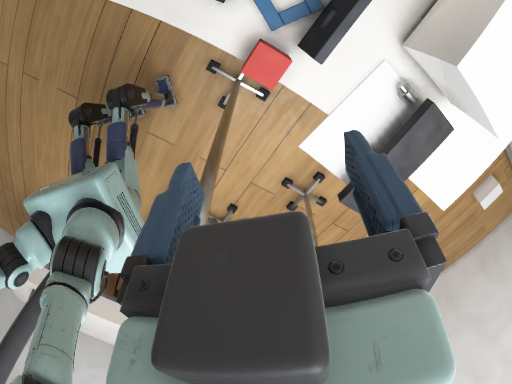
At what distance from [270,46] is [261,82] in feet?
0.20

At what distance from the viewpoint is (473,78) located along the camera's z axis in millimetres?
232

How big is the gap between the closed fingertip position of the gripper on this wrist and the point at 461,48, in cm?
32.6

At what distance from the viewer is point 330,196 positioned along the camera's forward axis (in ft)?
4.96

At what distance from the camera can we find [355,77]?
41.8cm

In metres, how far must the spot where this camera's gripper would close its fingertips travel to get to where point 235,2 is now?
0.35

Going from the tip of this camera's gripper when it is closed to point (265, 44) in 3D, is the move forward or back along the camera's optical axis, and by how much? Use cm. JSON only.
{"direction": "forward", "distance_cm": 18.1}

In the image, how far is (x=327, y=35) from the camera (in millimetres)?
262

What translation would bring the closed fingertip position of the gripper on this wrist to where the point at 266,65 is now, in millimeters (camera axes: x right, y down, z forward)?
(8, -178, 202)

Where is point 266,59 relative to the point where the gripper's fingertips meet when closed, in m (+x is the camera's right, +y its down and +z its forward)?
(0.008, -0.185, 0.196)

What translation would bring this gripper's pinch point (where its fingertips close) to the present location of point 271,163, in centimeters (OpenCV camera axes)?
(7.6, -13.7, 121.3)

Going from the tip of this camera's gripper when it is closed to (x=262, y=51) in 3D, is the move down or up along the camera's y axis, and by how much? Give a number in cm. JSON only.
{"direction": "up", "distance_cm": 19.5}

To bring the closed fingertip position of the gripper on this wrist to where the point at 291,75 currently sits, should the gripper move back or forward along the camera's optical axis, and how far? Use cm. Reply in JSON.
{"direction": "forward", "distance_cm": 26.6}

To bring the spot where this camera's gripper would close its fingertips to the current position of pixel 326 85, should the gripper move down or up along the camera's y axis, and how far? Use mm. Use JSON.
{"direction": "up", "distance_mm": 180}

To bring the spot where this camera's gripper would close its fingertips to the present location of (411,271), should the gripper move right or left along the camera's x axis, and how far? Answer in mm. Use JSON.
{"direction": "right", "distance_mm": 34}

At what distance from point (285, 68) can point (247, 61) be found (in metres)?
0.06

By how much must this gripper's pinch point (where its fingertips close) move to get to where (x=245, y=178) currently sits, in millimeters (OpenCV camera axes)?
(-68, -59, 1279)

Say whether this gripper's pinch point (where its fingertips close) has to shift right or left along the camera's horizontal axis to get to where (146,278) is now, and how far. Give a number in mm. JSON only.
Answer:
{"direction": "left", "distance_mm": 45}

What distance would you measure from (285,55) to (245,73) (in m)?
0.07

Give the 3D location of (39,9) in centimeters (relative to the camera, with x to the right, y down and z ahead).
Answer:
(-114.1, -96.2, 73.8)
